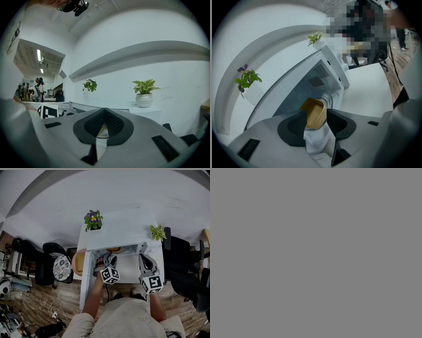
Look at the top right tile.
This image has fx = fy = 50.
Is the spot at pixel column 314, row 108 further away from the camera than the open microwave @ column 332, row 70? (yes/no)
yes
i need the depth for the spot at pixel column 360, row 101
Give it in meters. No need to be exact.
0.17 m
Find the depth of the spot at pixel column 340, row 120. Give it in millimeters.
62 mm
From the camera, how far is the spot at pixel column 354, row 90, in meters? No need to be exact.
0.23 m
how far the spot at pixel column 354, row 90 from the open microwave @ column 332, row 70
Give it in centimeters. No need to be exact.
16 cm
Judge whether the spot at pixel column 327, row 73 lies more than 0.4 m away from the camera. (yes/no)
no
